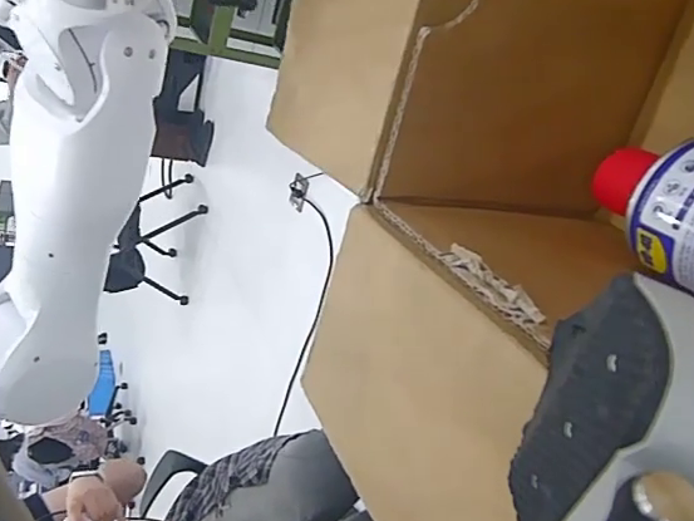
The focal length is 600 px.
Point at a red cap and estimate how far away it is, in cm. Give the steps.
Position in the image: (616, 177)
Endpoints: (602, 205), (637, 148)
Size in pixels = √((637 - 602)² + (205 - 148)²) = 67 px
Real size ≈ 3.1 cm
Distance = focal length · real size / size in pixels = 600 · 3.1 / 67 = 27.8 cm
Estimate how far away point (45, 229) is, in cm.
47.0
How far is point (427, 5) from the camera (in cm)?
27.1
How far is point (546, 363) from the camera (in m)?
0.195
